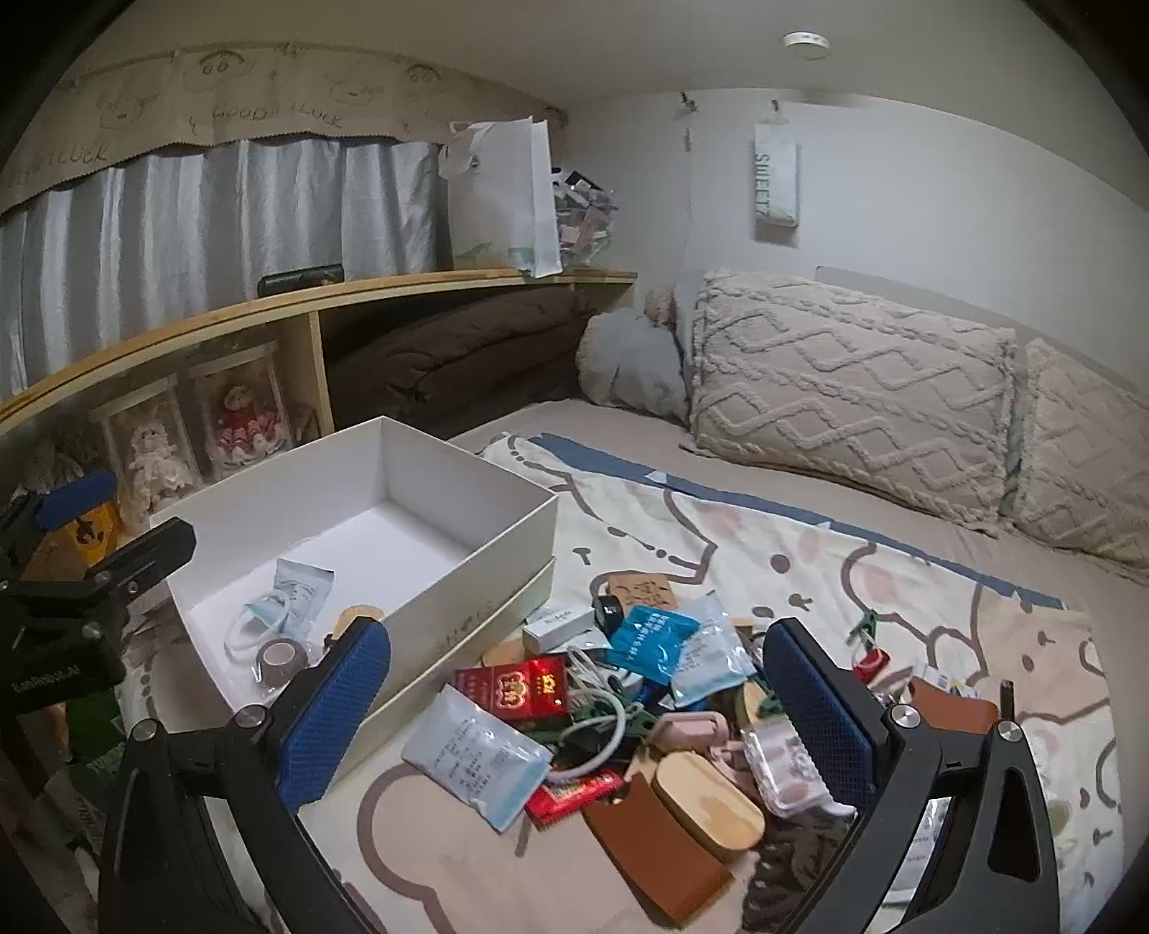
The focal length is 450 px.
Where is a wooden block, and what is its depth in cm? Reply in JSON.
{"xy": [632, 588], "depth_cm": 44.8}
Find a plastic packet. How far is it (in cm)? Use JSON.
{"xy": [476, 756], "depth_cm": 25.5}
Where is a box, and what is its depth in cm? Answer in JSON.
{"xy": [429, 533], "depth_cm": 49.9}
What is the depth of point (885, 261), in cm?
85.2
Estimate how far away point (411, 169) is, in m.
0.838
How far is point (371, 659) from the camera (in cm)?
9.6
